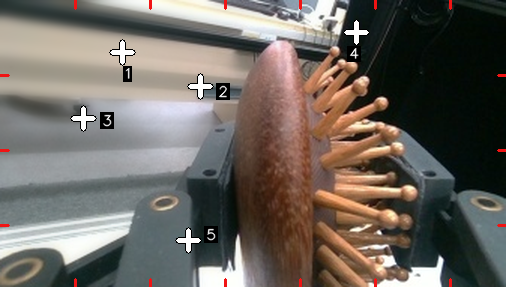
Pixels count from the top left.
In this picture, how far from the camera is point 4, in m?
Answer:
around 1.25 meters
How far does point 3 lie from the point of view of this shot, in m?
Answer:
around 1.72 meters
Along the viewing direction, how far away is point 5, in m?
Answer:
around 0.06 meters
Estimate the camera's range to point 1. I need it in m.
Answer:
around 1.22 meters
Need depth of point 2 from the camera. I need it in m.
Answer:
around 1.43 meters
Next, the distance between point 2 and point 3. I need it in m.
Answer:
around 0.72 meters
